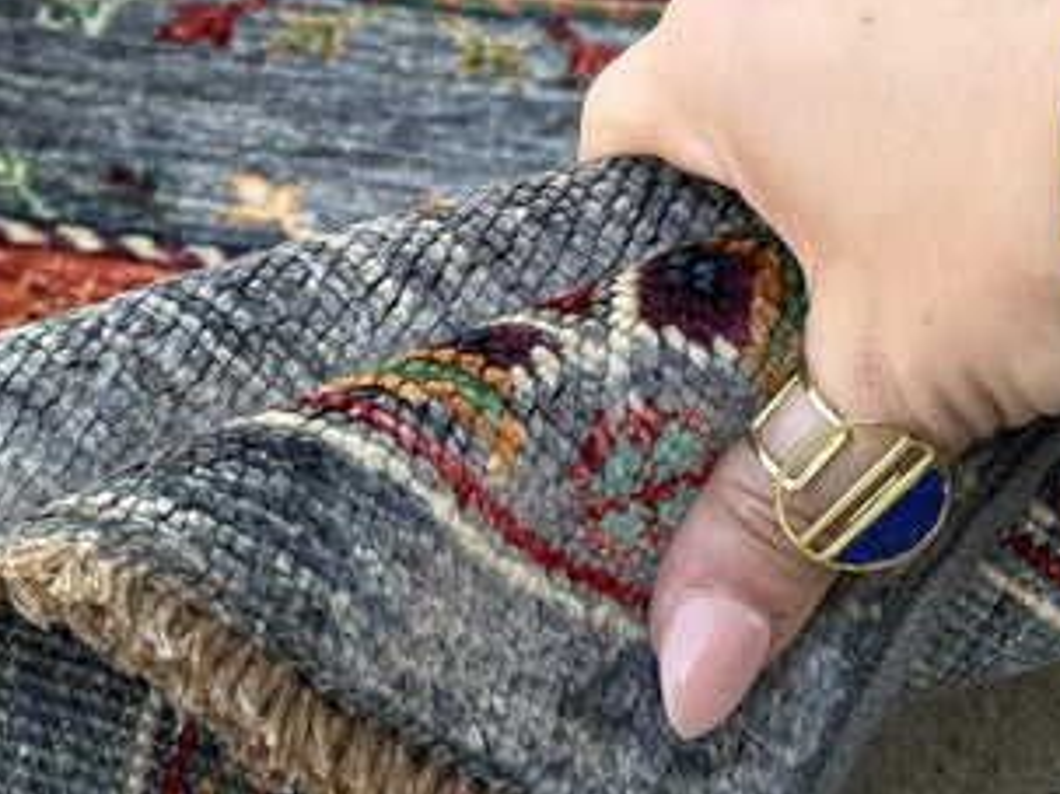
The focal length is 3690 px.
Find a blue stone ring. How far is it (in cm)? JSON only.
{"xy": [848, 480], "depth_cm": 37.9}
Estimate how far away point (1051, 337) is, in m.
0.36
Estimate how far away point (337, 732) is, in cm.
35.6
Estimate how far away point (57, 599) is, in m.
0.34
